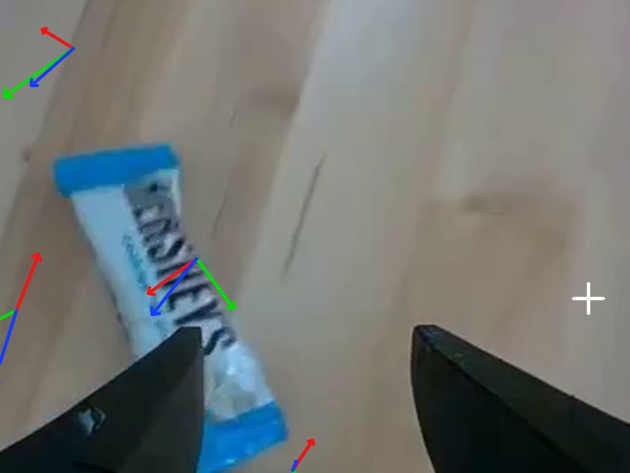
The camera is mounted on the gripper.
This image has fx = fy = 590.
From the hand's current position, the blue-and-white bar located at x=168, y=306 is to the left.
